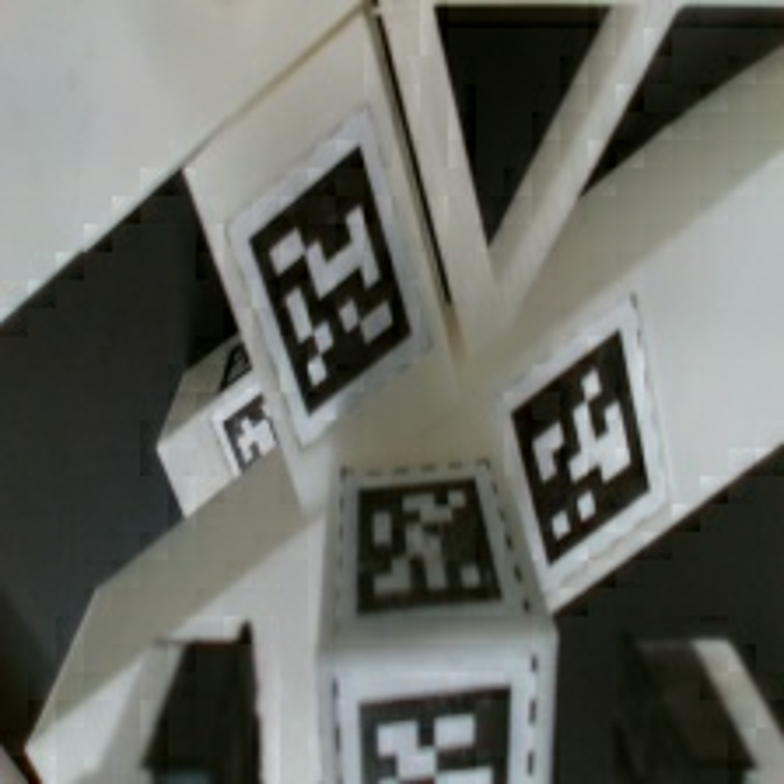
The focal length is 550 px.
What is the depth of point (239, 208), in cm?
8.8
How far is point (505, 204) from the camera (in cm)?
18.8
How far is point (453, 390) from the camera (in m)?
0.097
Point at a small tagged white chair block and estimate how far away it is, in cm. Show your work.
Location: (435, 656)
Endpoints: (323, 623), (551, 623)
Span in the image = 551 − 323 = 228 px
Physical span ≈ 3.0 cm
Depth = focal length × physical span / span in the image = 550 × 3.0 / 228 = 7.2 cm
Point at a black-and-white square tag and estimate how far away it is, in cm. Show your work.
Location: (327, 264)
Endpoints: (264, 302), (403, 254)
Span in the image = √((403 − 264)² + (302 − 254)²) = 147 px
Physical span ≈ 2.3 cm
Depth = focal length × physical span / span in the image = 550 × 2.3 / 147 = 8.6 cm
